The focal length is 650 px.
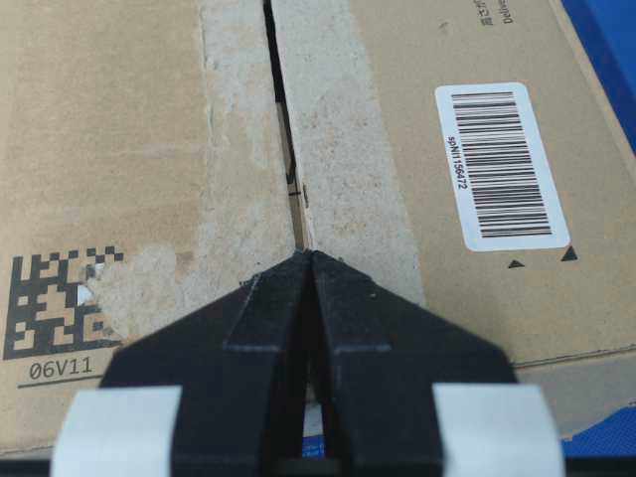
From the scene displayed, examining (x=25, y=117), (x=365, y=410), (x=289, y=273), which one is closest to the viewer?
(x=365, y=410)

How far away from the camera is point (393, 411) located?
0.264 feet

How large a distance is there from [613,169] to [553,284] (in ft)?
0.139

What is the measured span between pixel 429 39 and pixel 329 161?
2.21 inches

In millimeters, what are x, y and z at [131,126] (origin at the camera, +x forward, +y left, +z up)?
(193, 55, 36)

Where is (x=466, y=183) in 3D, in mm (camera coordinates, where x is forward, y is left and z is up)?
(176, -41, 18)

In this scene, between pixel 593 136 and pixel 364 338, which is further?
pixel 593 136

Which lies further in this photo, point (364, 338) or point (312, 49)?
point (312, 49)

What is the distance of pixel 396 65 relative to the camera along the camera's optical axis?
0.196 metres

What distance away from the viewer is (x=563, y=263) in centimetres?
16.4

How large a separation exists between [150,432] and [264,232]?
100 mm

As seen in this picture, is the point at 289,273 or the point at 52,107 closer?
the point at 289,273

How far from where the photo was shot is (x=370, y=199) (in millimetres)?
173

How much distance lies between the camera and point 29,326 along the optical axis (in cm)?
16.1

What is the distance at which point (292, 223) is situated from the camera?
17.6 cm

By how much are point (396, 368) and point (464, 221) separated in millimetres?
87

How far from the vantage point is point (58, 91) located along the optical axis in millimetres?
199

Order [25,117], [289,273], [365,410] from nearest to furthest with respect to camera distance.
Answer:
1. [365,410]
2. [289,273]
3. [25,117]

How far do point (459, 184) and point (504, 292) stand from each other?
1.31 inches

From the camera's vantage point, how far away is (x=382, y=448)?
0.251 ft

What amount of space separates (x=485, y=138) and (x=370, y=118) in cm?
3.3

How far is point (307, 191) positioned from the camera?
17.4 centimetres

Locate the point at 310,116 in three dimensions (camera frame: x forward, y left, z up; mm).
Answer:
(186, 1, 38)
